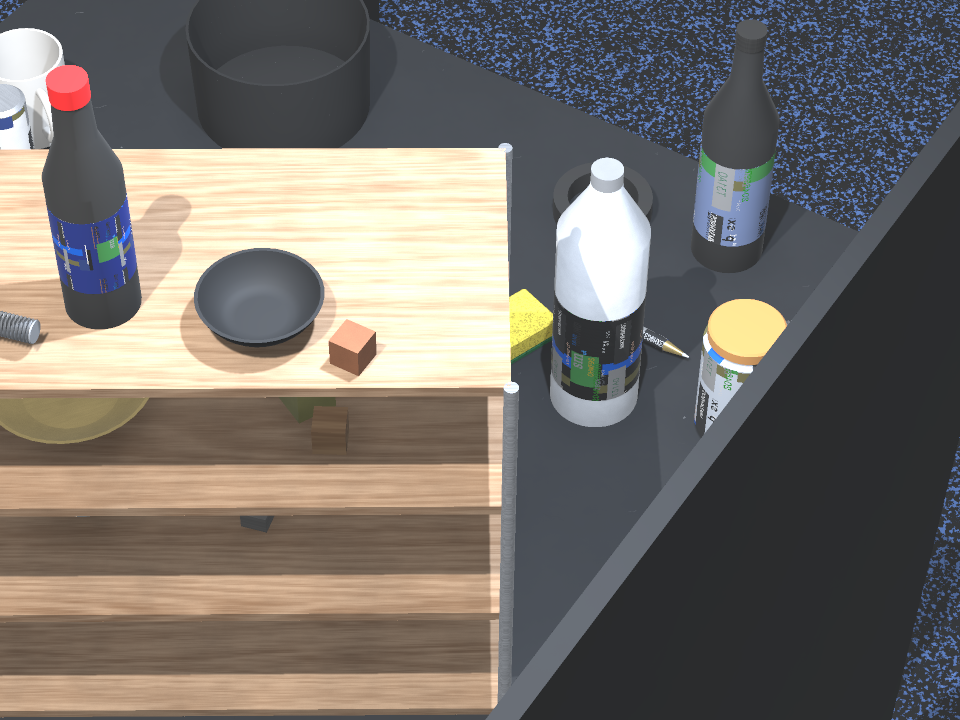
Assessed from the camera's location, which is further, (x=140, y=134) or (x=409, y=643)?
(x=140, y=134)

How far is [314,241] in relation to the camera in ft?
6.296

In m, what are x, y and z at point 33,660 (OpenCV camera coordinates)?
(-0.405, 0.273, 2.175)

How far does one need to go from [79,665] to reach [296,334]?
511 millimetres

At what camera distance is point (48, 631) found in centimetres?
219.6

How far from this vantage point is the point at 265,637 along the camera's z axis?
7.194 ft

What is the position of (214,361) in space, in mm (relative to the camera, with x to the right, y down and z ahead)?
(-203, 1, 1833)

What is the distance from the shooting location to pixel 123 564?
206.6 centimetres

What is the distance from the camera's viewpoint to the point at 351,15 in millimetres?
2668

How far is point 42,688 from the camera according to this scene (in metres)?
2.154

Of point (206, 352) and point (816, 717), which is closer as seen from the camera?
point (206, 352)

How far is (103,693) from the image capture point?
84.69 inches

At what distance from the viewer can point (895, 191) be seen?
80.57 inches

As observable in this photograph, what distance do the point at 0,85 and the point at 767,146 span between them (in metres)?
0.800

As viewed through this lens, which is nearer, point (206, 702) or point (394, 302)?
point (394, 302)

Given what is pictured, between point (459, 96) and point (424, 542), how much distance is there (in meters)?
0.765

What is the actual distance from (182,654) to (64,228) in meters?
0.546

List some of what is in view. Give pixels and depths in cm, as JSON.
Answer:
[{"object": "cube", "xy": [352, 347], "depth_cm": 180.8}]
